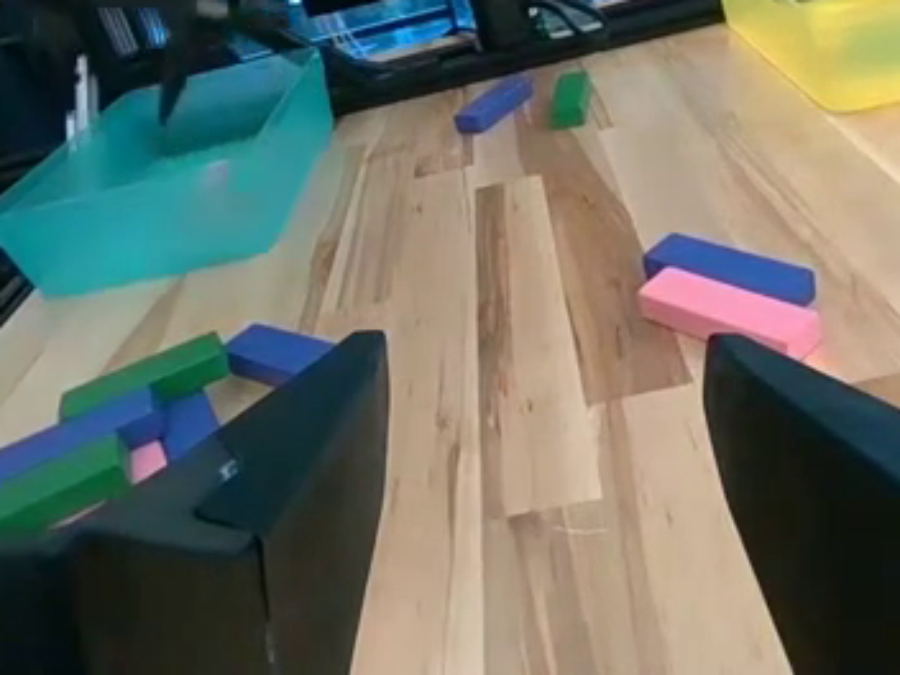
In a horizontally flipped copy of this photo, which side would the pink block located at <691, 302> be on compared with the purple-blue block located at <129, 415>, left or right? Left
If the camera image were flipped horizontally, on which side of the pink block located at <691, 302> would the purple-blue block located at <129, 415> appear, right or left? Right
